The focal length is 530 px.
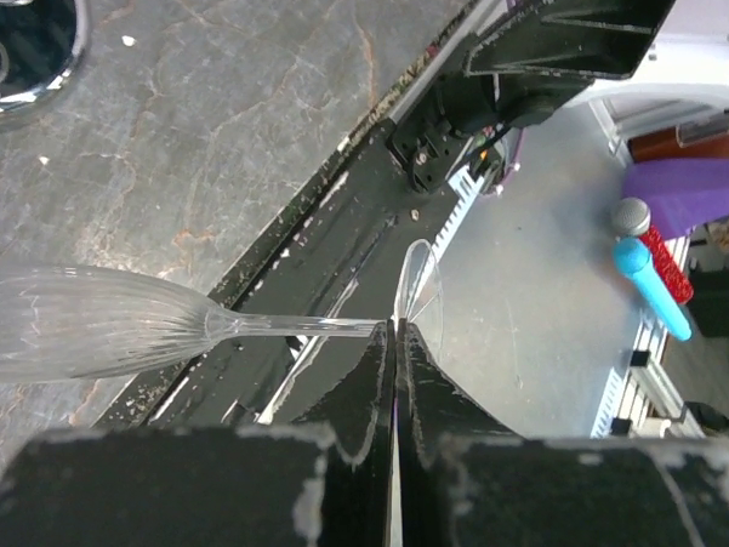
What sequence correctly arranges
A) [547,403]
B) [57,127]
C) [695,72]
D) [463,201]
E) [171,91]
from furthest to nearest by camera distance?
[547,403], [463,201], [695,72], [171,91], [57,127]

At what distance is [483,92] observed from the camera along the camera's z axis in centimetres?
47.0

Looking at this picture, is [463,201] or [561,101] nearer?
[561,101]

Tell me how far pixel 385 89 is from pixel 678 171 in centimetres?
48.8

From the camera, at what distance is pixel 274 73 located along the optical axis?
0.42 m

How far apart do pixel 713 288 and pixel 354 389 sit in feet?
11.01

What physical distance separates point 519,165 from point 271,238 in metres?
0.34

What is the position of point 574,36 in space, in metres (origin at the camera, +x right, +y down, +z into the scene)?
(0.091, -0.103, 0.220)

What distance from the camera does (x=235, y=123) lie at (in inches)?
15.50

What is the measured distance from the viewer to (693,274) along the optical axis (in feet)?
9.71

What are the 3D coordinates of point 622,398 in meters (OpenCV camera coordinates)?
(0.359, 0.174, 0.703)

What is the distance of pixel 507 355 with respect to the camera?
1.829 ft

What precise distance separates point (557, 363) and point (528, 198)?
20.1cm

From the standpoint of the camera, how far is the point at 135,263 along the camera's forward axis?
0.34 metres

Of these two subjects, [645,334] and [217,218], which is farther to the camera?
[645,334]

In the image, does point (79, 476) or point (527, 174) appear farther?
point (527, 174)

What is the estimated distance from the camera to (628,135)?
77.1 centimetres

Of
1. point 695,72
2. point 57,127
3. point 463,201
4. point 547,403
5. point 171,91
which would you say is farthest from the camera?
point 547,403

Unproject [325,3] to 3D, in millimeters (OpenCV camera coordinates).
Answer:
(-33, -234, 455)

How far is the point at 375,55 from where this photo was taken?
0.48 meters

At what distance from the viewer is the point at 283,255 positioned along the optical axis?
1.335ft

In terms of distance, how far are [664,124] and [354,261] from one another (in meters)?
0.57

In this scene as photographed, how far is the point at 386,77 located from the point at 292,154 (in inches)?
5.44
